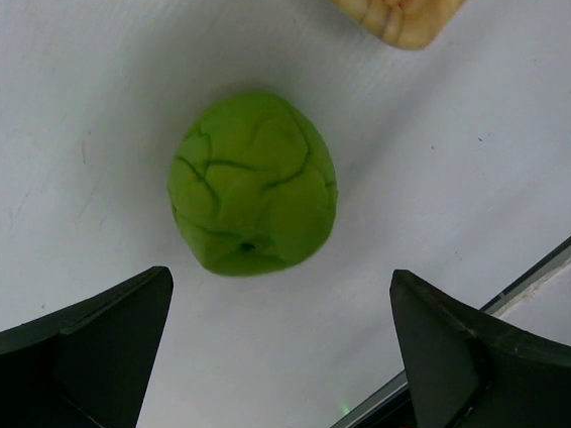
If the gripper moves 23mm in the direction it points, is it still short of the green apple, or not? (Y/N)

N

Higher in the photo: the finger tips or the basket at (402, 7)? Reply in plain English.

In the photo, the basket at (402, 7) appears higher than the finger tips.

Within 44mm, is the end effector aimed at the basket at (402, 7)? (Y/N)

N

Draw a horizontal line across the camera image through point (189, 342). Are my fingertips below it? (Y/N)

N.

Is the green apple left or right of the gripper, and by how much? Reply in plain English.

Taken left-right from the claw, the green apple is located 7mm left.

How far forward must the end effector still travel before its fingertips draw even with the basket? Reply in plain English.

Counting only the direction the gripper points, the basket is ahead of the jaw tips by 51mm.

